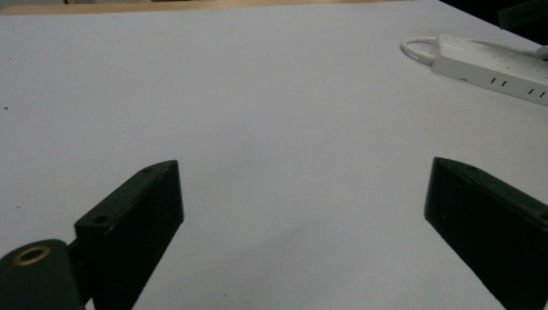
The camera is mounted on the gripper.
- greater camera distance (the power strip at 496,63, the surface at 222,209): the power strip at 496,63
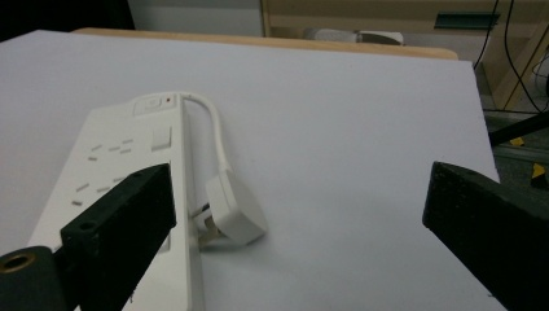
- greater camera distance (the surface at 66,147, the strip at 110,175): the surface at 66,147
